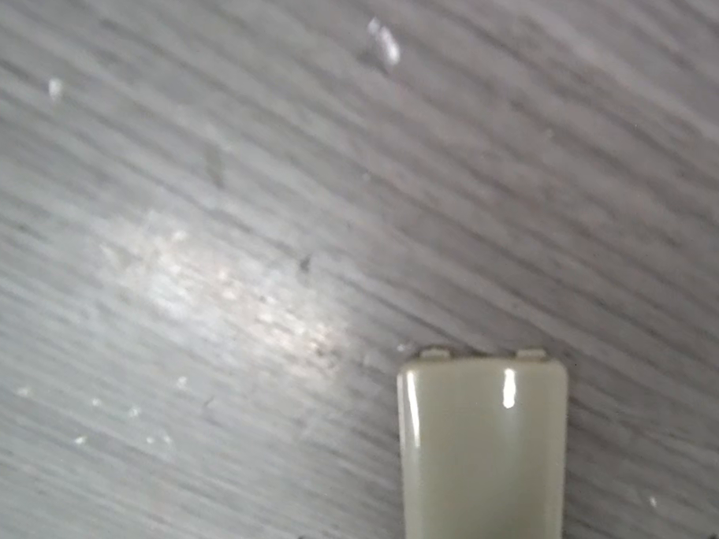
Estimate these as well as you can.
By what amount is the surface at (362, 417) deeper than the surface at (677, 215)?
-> 0.020m
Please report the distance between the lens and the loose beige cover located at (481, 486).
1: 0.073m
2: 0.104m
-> 1: 0.073m
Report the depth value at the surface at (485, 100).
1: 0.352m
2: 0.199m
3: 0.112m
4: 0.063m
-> 4: 0.063m
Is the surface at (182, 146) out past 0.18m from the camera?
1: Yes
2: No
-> 2: No
